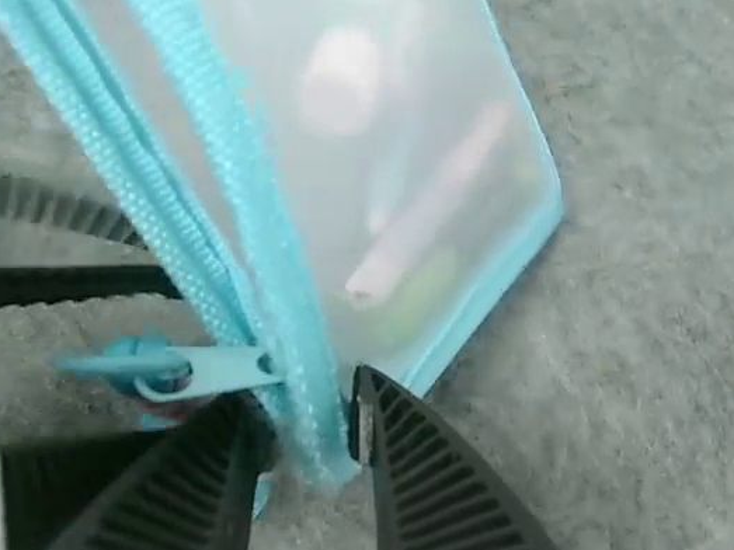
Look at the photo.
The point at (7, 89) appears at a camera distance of 0.237m.
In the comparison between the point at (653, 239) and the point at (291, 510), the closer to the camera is the point at (291, 510).
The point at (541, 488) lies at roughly 0.236m from the camera.
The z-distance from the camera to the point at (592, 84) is 0.300m.
